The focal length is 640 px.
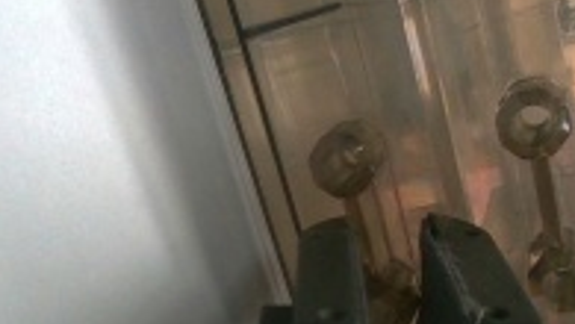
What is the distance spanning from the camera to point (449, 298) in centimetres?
7.7

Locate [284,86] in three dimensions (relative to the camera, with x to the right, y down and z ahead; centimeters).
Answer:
(0.0, -1.0, 9.2)

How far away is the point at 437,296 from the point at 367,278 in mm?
12

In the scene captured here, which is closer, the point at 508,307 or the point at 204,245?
the point at 508,307

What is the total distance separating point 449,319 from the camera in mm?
77

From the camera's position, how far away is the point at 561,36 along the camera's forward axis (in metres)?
0.080

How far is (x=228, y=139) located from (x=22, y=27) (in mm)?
31

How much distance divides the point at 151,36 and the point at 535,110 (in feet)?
0.193

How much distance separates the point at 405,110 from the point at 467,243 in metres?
0.020

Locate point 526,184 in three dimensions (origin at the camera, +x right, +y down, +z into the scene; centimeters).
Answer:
(3.2, 0.3, 8.4)

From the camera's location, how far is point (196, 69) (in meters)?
0.095

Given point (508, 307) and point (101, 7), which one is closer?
point (508, 307)

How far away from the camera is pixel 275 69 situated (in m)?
0.092

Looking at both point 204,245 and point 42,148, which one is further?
point 204,245

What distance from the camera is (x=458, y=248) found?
0.083 metres

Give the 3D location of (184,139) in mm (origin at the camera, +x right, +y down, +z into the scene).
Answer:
(-17, -3, 107)

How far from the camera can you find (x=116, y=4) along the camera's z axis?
98 millimetres

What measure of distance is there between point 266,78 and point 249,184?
1.6 cm

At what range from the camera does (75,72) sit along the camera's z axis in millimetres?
88

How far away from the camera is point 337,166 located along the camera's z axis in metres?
0.089
